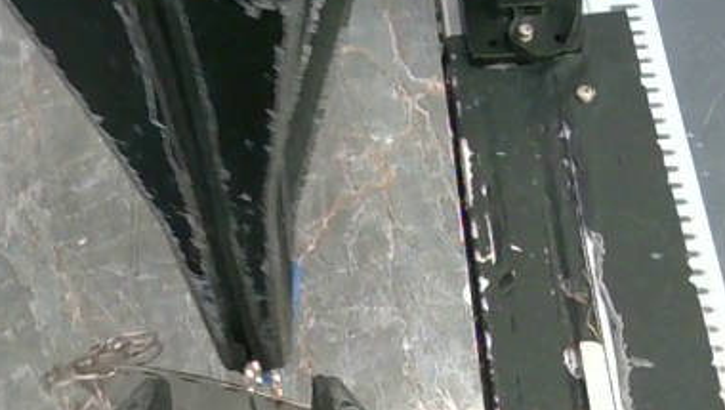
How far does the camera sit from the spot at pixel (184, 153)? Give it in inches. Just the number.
4.8
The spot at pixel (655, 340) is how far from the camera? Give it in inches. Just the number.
17.7
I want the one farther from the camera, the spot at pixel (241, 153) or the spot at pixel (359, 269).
spot at pixel (359, 269)
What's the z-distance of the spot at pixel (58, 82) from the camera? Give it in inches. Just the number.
21.1
